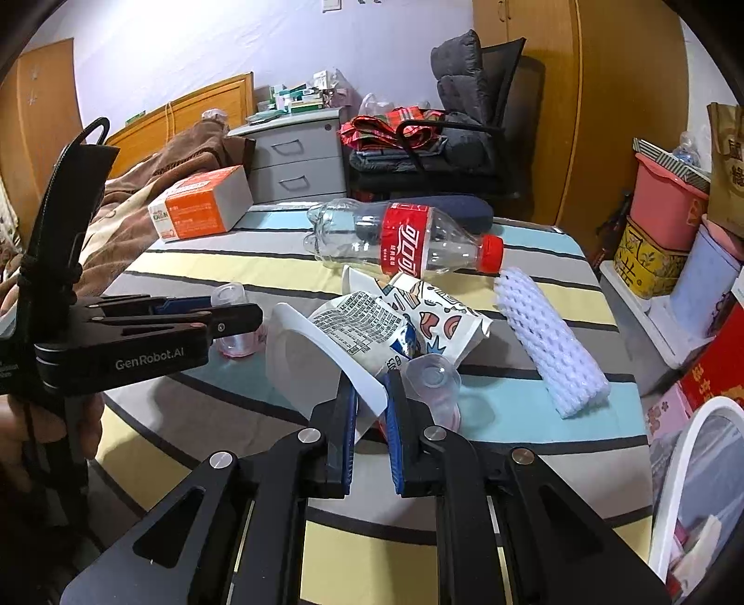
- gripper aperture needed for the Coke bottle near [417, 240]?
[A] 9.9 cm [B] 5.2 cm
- [B] 5.2 cm
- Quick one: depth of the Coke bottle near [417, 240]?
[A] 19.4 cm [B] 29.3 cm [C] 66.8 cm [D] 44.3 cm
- [A] 19.4 cm
